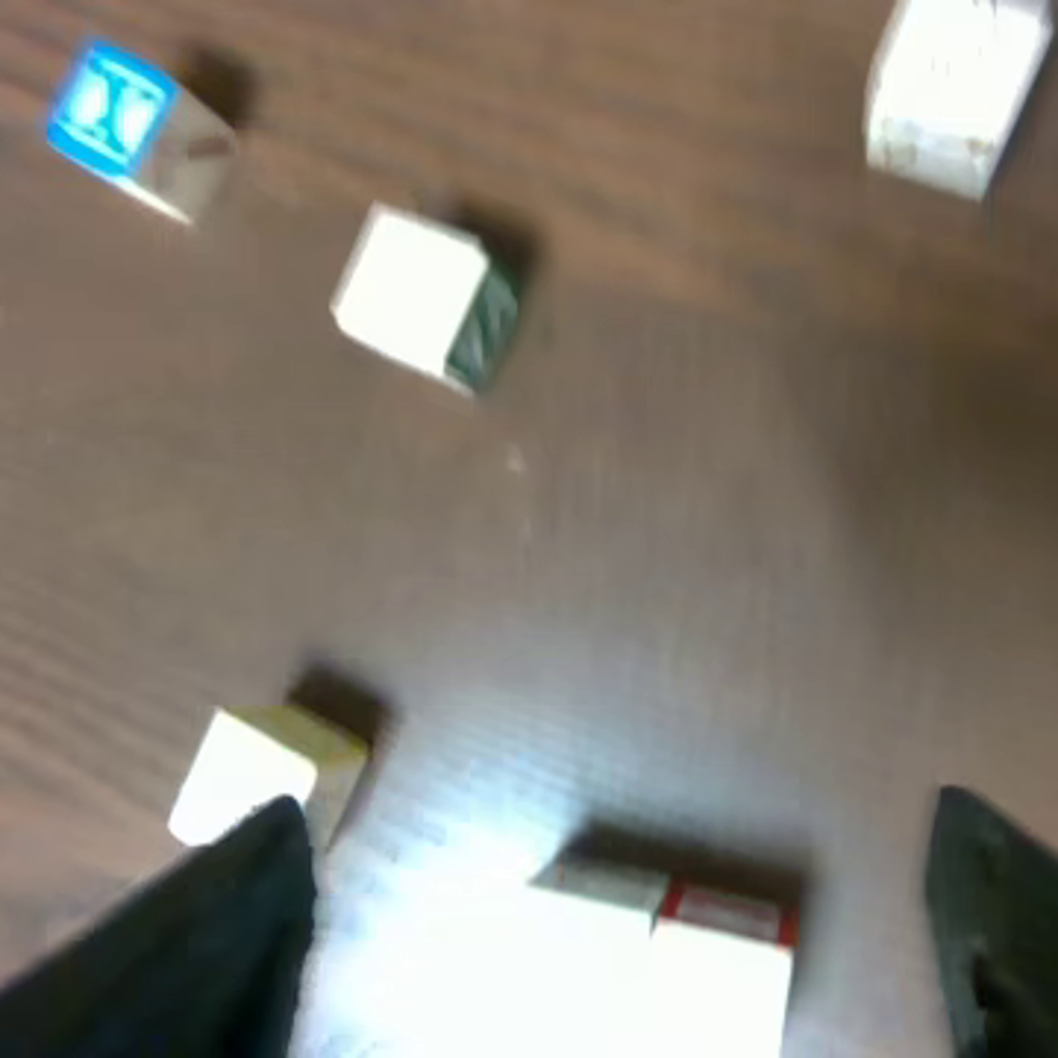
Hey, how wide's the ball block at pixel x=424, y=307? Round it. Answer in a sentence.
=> The ball block at pixel x=424, y=307 is roughly 4 cm across.
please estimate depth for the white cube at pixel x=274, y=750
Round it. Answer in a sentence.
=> The white cube at pixel x=274, y=750 is at a depth of 23 cm.
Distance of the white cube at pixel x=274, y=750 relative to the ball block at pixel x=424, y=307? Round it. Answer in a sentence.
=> From the ball block at pixel x=424, y=307 to the white cube at pixel x=274, y=750 it is 11 cm.
